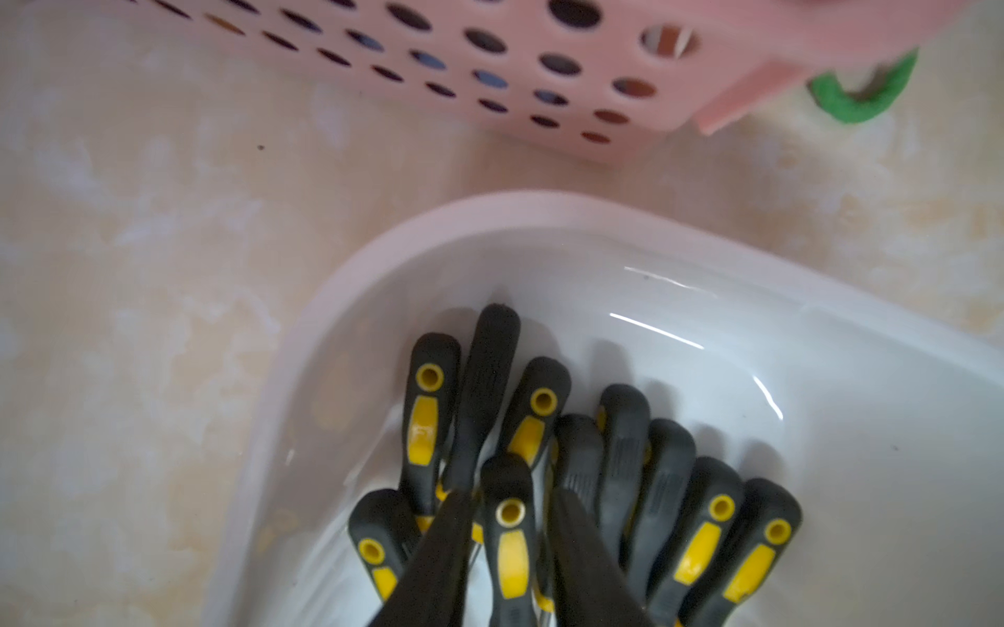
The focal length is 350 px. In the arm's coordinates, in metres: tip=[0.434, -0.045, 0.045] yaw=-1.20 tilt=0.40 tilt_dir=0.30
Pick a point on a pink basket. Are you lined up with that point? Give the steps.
Pink basket: pixel (583, 77)
Spot straight below the gripper: (505, 496)
Offset right in the picture ≈ 0.015 m
Offset up in the picture ≈ 0.093 m
Picture right, in the arm's axes = (cos(yaw), sin(yaw)) = (cos(-1.20), sin(-1.20)) = (0.362, -0.932)
Picture up, in the arm's axes = (-sin(yaw), cos(yaw)) = (0.932, 0.362)
Move = offset right × picture right + offset up × picture up = 0.015 × (0.362, -0.932) + 0.093 × (0.932, 0.362) = (0.092, 0.020) m
Target = tip + move = (0.434, -0.045) + (0.092, 0.020) = (0.526, -0.025) m
Distance to move = √(0.092² + 0.020²) = 0.094 m
Lined up (within 0.02 m)? 0.094 ≥ 0.02, so no
